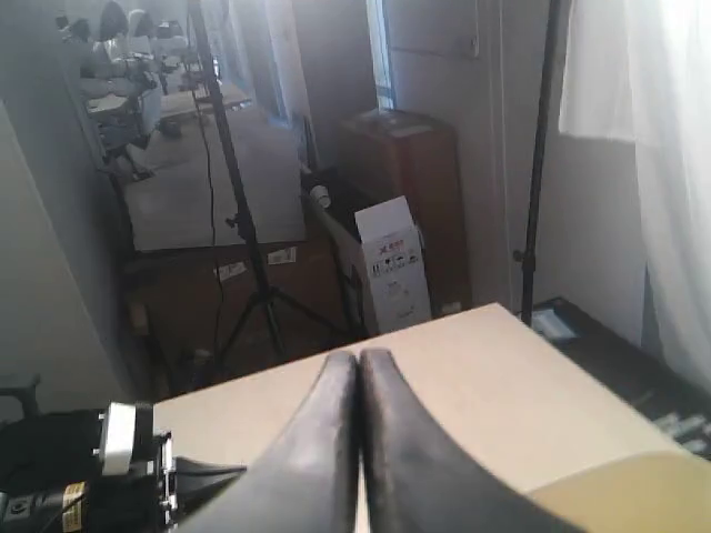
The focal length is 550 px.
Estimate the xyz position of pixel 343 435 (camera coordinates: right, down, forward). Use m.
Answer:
(-0.002, 0.029, 0.083)

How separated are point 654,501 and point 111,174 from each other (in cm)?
204.8

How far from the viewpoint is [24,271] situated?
1139 mm

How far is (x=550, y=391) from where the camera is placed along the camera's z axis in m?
0.93

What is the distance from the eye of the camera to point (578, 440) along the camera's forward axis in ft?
2.68

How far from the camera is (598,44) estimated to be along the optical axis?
0.88 m

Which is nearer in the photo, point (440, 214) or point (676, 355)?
point (676, 355)

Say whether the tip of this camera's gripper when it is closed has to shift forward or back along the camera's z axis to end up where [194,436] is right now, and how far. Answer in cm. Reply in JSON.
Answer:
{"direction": "forward", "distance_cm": 78.6}

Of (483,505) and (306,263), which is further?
(306,263)

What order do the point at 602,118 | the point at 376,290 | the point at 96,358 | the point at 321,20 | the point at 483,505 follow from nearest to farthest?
the point at 483,505
the point at 602,118
the point at 96,358
the point at 376,290
the point at 321,20

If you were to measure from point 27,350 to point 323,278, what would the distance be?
1.07 meters

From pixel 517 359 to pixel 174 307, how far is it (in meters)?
1.31

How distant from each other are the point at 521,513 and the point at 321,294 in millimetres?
2025

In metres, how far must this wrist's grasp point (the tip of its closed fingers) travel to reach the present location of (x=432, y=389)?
0.88

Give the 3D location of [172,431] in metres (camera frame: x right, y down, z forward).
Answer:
(-0.303, 0.317, 0.922)

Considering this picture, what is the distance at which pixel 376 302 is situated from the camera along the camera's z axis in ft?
5.95

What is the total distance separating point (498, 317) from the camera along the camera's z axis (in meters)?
1.16

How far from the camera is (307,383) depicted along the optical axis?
3.310 feet

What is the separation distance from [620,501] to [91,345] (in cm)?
110.6

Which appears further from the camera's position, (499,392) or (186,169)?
(186,169)

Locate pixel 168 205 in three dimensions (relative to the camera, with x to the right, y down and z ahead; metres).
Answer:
(-0.721, -0.140, 2.133)

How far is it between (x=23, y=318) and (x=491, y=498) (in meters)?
1.30

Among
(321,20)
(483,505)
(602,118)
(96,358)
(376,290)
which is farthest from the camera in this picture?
(321,20)

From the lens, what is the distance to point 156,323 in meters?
1.93

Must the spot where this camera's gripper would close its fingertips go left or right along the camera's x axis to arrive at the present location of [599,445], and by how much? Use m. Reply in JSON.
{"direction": "right", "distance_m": 0.355}

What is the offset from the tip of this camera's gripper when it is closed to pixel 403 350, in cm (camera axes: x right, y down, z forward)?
(9.7, 17.9, 95.8)

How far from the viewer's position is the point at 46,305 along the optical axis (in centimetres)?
117.8
